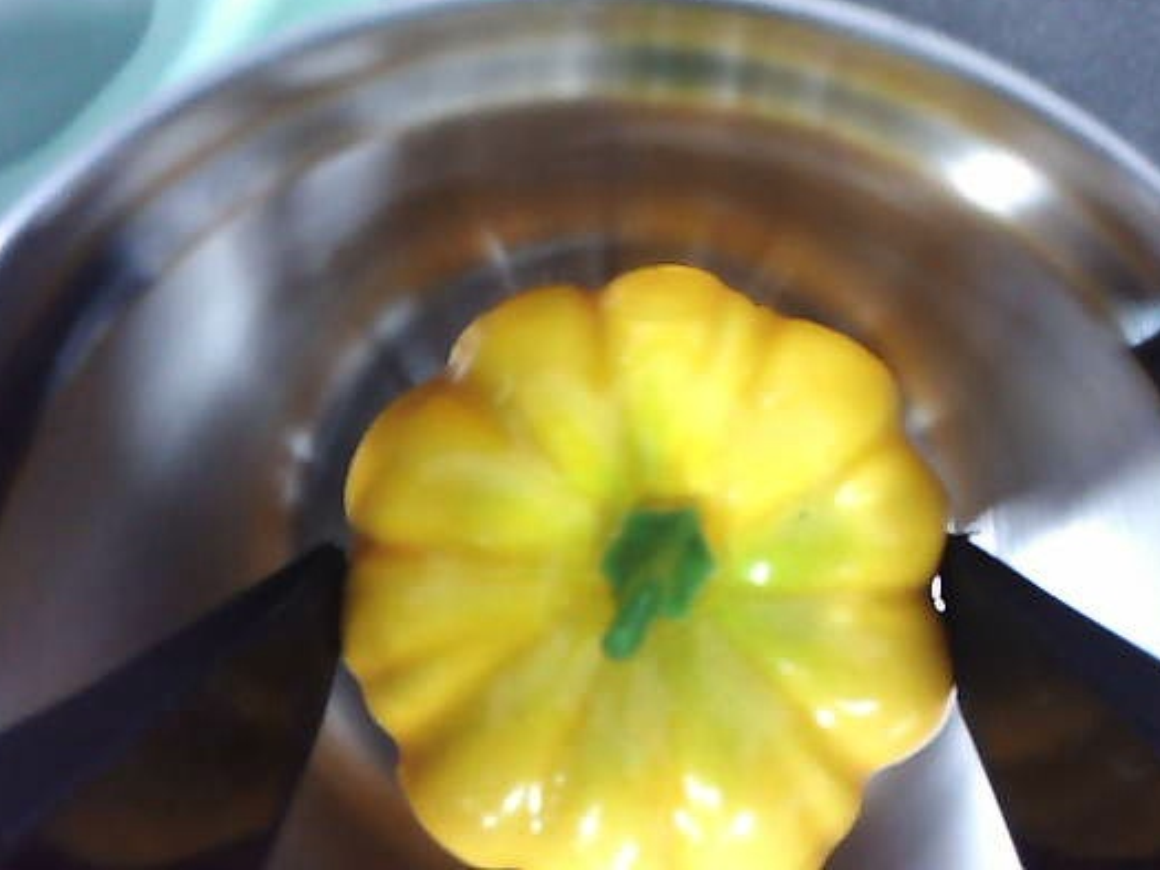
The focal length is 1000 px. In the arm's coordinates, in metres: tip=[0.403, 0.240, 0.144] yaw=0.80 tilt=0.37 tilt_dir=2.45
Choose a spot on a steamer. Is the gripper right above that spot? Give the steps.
Steamer: pixel (645, 29)
Going straight down, the gripper lands at: (647, 575)
Gap right in the image ≈ -0.001 m
Gap up in the image ≈ 0.059 m
Image right, in the arm's axes = (cos(yaw), sin(yaw)) = (cos(0.80), sin(0.80)) = (0.697, 0.717)
Image up, in the arm's axes = (-sin(yaw), cos(yaw)) = (-0.717, 0.697)
Move = gap right * image right + gap up * image up = -0.001 * (0.697, 0.717) + 0.059 * (-0.717, 0.697) = (-0.043, 0.040) m
New position = tip + move = (0.403, 0.240) + (-0.043, 0.040) = (0.360, 0.280) m
Distance to move = sqrt((-0.043)^2 + 0.040^2) = 0.059 m
Lined up (within 0.02 m)? 0.059 >= 0.02, so no
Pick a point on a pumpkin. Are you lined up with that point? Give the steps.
Pumpkin: pixel (645, 450)
Going straight down, the gripper lands at: (647, 575)
Gap right in the image ≈ 0.000 m
Gap up in the image ≈ 0.017 m
Image right, in the arm's axes = (cos(yaw), sin(yaw)) = (cos(0.80), sin(0.80)) = (0.697, 0.717)
Image up, in the arm's axes = (-sin(yaw), cos(yaw)) = (-0.717, 0.697)
Move = gap right * image right + gap up * image up = 0.000 * (0.697, 0.717) + 0.017 * (-0.717, 0.697) = (-0.012, 0.012) m
New position = tip + move = (0.403, 0.240) + (-0.012, 0.012) = (0.391, 0.252) m
Distance to move = sqrt((-0.012)^2 + 0.012^2) = 0.017 m
Lined up (within 0.02 m)? 0.017 < 0.02, so yes
